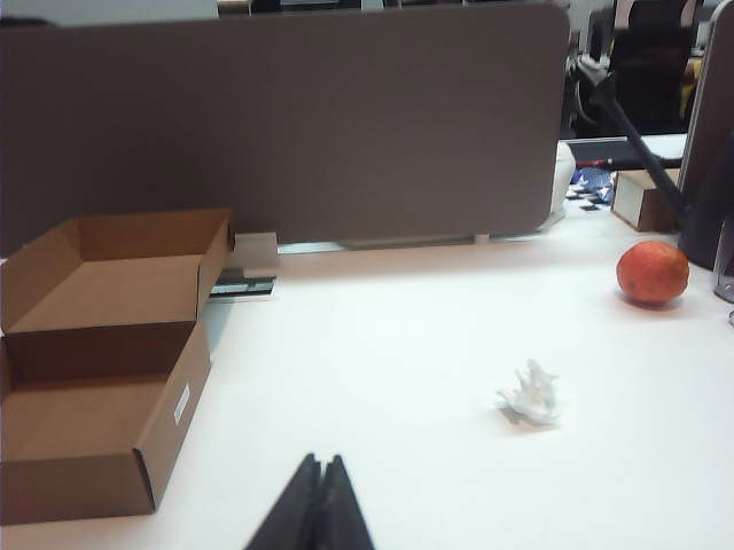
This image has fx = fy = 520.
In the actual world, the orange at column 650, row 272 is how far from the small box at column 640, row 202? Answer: About 28 centimetres.
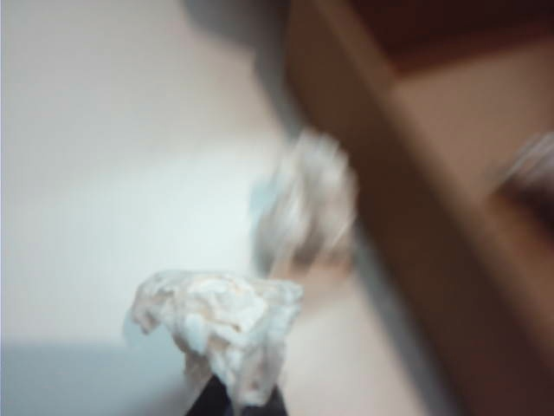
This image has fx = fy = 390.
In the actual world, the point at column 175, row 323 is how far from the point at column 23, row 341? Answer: About 9 centimetres.
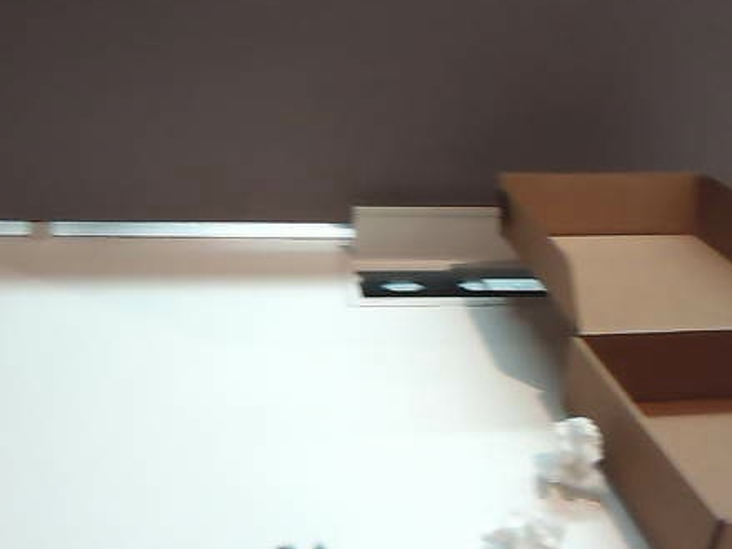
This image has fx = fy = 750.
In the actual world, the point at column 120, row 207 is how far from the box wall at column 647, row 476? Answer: About 56 centimetres.
